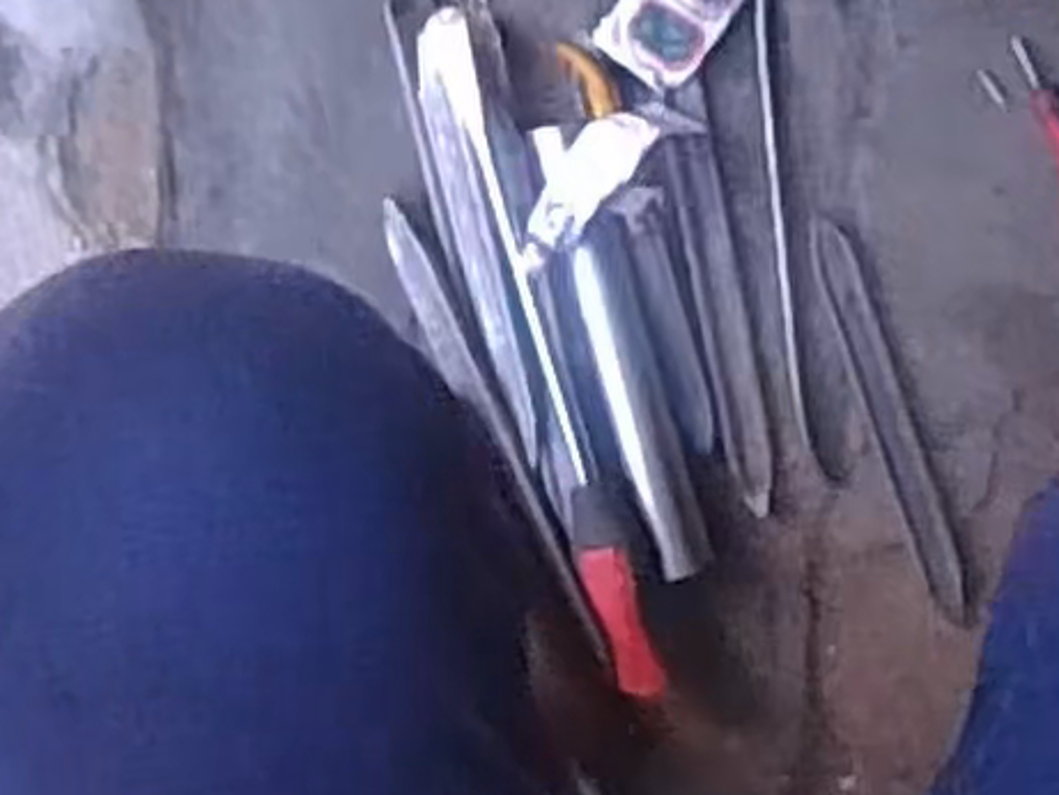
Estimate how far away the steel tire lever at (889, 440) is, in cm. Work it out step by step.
Opposite edges: (818, 215), (964, 620)
Real size across the line of sight ≈ 19.1 cm
Size in pixels = √((964 − 818)² + (620 − 215)²) = 431 px
Focal length ≈ 1600 px
Depth = focal length × real size ÷ size in pixels = 1600 × 19.1 ÷ 431 = 70.9 cm
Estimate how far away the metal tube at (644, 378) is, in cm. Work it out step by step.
Opposite edges: (588, 227), (689, 580)
Real size across the line of sight ≈ 15.8 cm
Size in pixels = √((689 − 588)² + (580 − 227)²) = 367 px
Depth = focal length × real size ÷ size in pixels = 1600 × 15.8 ÷ 367 = 68.9 cm
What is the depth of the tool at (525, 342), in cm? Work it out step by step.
Opposite edges: (434, 9), (629, 697)
Real size across the line of sight ≈ 30.3 cm
Size in pixels = √((629 − 434)² + (697 − 9)²) = 715 px
Depth = focal length × real size ÷ size in pixels = 1600 × 30.3 ÷ 715 = 67.8 cm
